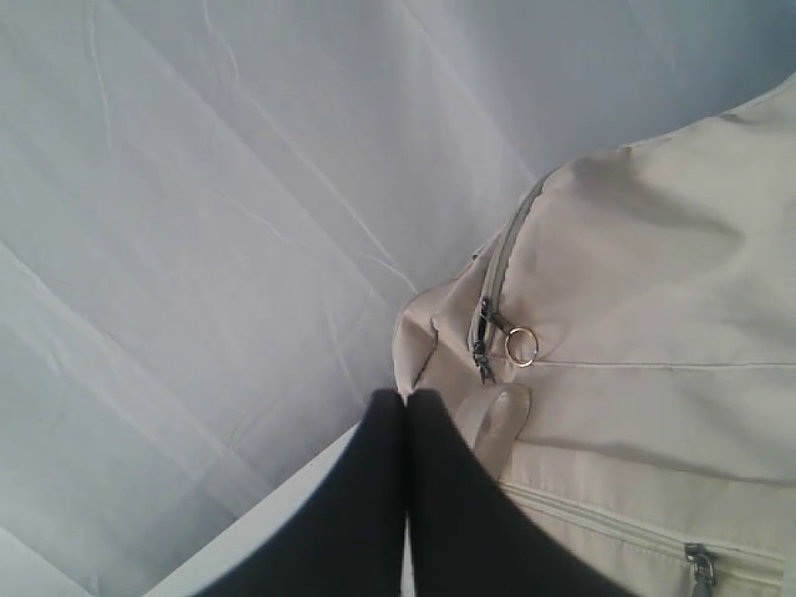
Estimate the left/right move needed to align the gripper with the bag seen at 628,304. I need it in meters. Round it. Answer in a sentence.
The lateral offset of the bag seen at 628,304 from the gripper fingertips is 0.16 meters right.
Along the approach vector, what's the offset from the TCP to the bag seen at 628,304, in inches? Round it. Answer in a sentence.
Along the gripper's pointing direction, the bag seen at 628,304 lies ahead of the fingertips by 12 inches.
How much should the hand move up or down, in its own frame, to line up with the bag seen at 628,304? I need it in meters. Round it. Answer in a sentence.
The up/down move of the end effector in its own frame that lines it up with the bag seen at 628,304 is 0.10 meters down.
